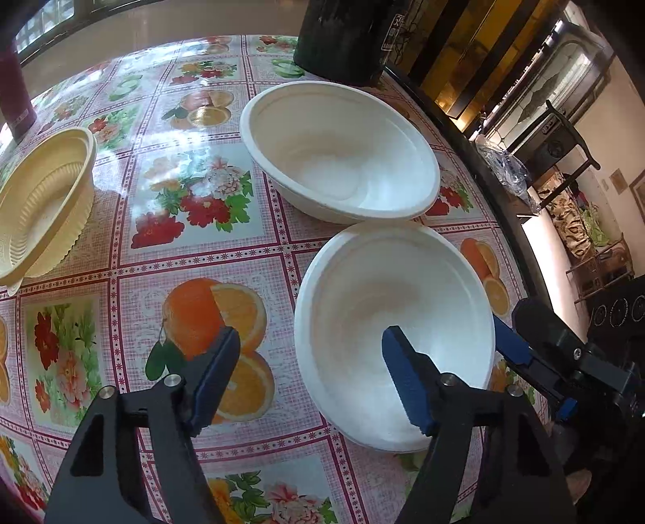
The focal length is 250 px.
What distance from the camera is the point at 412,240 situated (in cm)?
14.6

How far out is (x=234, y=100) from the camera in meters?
0.23

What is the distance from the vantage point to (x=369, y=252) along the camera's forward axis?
0.14 metres

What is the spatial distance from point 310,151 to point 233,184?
3.08 inches

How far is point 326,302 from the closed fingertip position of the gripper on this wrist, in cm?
1.8

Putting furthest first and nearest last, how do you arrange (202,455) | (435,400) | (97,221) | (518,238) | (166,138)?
(518,238)
(166,138)
(97,221)
(202,455)
(435,400)

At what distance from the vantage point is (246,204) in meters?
0.17

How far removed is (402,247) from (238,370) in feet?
0.40

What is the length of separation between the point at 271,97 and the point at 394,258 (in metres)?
0.15

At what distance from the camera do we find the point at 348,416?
0.09 meters

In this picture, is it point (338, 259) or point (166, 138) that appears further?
point (166, 138)

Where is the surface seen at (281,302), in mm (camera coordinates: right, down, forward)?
(-18, 24, 152)

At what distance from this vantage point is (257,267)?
0.16 m

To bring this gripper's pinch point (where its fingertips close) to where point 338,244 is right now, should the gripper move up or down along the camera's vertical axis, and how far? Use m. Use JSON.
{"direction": "up", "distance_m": 0.045}

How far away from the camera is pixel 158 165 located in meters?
0.17

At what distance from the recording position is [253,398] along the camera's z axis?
0.12 m

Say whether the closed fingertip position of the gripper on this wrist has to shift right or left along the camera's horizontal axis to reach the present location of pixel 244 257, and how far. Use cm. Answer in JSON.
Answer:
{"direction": "left", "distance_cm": 4.3}

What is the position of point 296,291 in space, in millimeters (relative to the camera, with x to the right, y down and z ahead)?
(-8, 17, 158)

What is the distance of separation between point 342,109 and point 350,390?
22.4 centimetres

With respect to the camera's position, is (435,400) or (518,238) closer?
(435,400)

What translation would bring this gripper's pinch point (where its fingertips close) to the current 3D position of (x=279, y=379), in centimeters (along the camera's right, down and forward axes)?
(-1.7, 3.2, 0.3)

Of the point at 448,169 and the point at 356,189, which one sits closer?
the point at 356,189

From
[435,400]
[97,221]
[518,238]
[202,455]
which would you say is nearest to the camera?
[435,400]

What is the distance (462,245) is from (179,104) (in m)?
0.34

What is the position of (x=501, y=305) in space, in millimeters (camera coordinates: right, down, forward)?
(194, 42, 195)

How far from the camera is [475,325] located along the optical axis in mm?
135
